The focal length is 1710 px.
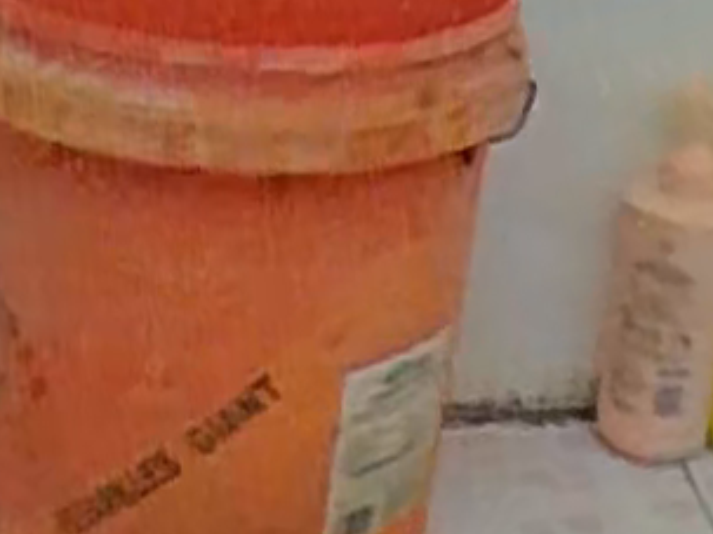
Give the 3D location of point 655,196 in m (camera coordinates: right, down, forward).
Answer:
(0.197, -0.046, 1.124)

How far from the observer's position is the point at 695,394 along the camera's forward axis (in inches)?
47.10

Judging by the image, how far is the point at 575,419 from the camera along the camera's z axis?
1.23m

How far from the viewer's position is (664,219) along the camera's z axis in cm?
111.6

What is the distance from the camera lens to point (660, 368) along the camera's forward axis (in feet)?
3.85

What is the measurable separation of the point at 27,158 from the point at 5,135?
1.5 centimetres

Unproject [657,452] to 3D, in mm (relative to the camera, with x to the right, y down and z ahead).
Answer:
(212, 131, 1204)

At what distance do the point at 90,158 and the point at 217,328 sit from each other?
0.448 ft

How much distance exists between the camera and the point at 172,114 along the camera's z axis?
73.5 cm

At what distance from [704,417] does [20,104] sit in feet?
2.01

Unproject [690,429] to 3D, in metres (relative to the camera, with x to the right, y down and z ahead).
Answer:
(0.236, 0.114, 1.204)

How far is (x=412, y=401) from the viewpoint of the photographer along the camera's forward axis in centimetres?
92.3

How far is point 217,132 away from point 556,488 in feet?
1.74

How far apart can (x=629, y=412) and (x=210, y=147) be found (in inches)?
20.88

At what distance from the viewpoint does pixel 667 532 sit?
1206 mm

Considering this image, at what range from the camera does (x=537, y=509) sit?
3.847ft

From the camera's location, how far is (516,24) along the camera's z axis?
2.823 ft

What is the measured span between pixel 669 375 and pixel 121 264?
1.637 feet
